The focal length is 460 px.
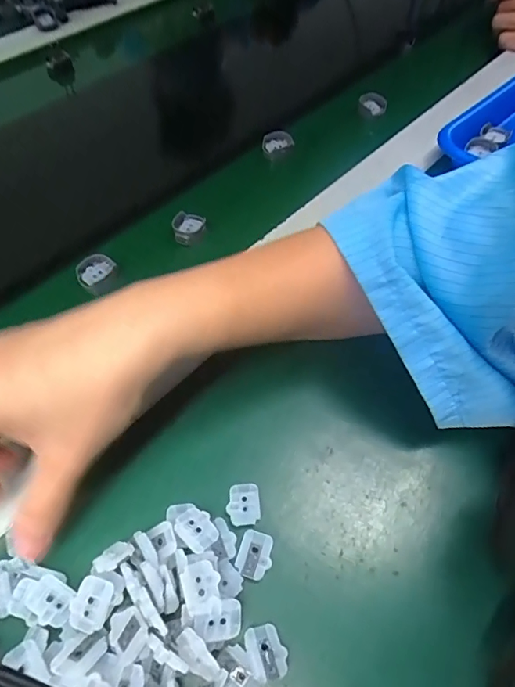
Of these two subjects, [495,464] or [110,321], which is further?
[495,464]

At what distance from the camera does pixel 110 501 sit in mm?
248

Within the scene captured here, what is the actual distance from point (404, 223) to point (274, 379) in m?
0.115

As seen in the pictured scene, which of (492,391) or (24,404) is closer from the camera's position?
(24,404)

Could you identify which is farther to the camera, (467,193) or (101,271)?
(101,271)

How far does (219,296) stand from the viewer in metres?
0.215

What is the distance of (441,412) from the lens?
0.242m

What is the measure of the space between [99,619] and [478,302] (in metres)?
0.230

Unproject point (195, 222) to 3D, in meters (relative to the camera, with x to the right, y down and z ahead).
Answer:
(-0.051, -0.099, 0.373)

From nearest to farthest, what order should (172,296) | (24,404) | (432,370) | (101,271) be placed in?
1. (24,404)
2. (172,296)
3. (432,370)
4. (101,271)

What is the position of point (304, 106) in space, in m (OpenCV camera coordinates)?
(0.079, -0.395, 0.758)

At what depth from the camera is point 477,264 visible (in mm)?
228

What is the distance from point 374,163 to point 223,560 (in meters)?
0.344

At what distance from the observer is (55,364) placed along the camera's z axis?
7.49 inches

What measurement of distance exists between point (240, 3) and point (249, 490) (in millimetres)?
834

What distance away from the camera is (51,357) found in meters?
0.191

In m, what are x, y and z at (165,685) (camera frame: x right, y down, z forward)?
(-0.039, 0.145, 0.194)

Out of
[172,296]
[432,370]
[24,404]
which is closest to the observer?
[24,404]

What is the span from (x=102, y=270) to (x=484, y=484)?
0.950 feet

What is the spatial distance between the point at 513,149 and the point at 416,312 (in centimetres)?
11.0

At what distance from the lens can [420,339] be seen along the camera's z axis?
9.02 inches

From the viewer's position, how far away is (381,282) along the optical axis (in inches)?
8.99

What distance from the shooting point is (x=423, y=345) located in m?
0.230
